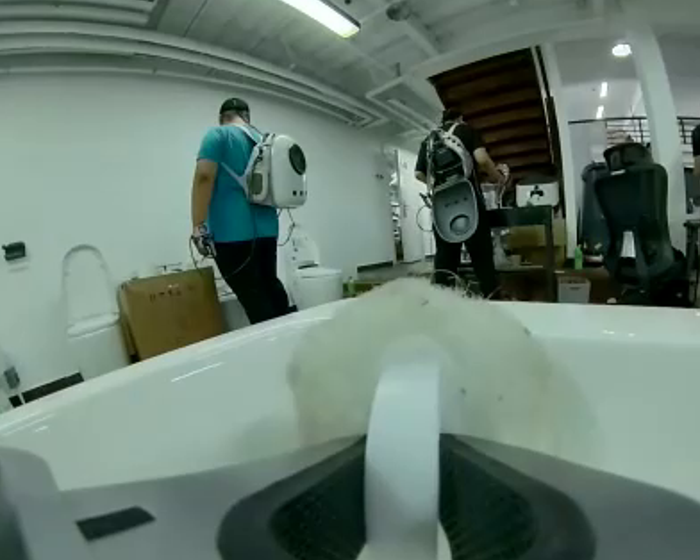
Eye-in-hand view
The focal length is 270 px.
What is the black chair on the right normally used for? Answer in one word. Sitting
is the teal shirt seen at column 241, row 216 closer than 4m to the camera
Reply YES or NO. YES
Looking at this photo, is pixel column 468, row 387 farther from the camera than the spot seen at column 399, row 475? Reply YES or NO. YES
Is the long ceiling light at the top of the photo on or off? Switched on
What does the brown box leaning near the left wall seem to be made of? It seems to be made of cardboard.
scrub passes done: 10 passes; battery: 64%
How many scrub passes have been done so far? 10 passes
